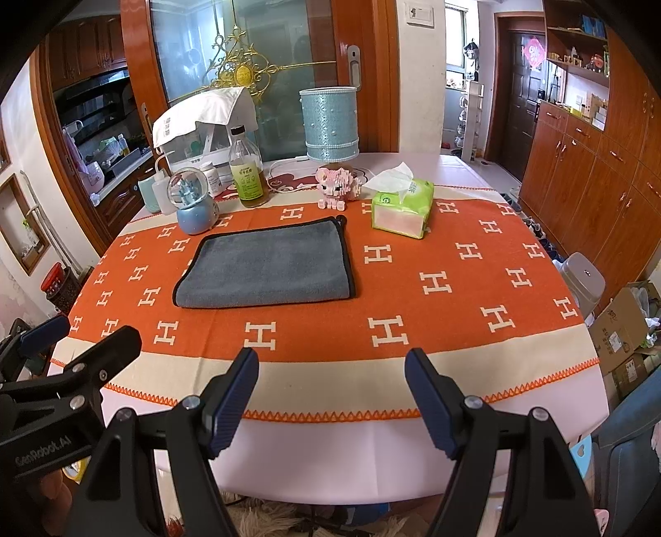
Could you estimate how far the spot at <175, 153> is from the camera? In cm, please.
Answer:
61.4 cm
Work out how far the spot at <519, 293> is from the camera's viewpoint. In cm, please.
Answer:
34.0 cm
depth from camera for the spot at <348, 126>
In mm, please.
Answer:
501 mm
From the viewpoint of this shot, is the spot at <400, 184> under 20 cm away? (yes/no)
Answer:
no
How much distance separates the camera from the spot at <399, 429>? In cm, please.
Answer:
24.1 cm
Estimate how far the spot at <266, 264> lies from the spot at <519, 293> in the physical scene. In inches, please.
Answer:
17.1 in
